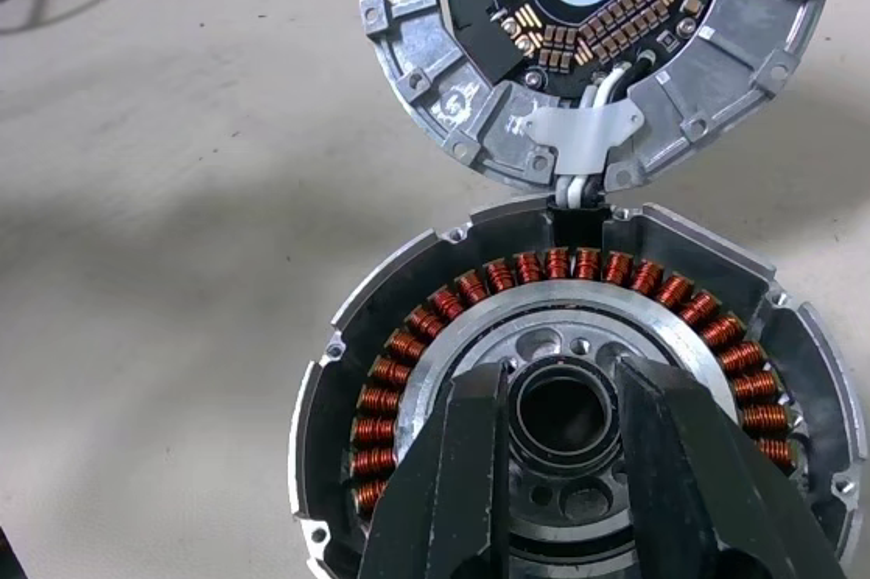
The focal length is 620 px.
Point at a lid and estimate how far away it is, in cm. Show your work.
Pixel: (495, 35)
Edge pixels: (383, 69), (794, 69)
Size in pixels = 794 - 383 = 411 px
True size ≈ 8.0 cm
Distance = focal length * true size / size in pixels = 620 * 8.0 / 411 = 12.1 cm
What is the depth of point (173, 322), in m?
0.159
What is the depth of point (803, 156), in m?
0.156
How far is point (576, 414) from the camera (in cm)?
10.8
